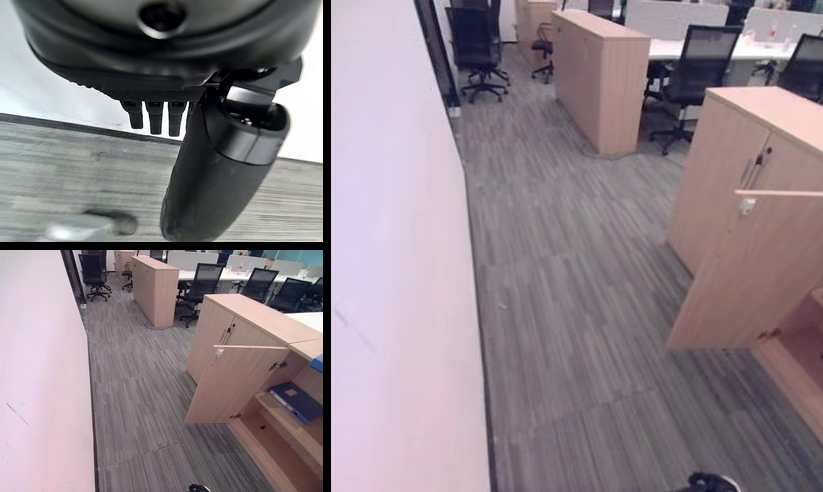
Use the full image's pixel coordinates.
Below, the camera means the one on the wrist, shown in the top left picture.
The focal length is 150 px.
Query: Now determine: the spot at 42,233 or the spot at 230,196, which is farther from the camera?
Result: the spot at 42,233
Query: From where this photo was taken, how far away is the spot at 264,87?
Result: 0.058 m
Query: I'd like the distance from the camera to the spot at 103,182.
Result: 0.536 m
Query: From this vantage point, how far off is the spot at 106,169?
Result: 0.544 m
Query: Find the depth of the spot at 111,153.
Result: 0.555 m
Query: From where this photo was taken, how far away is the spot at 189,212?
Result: 0.075 m
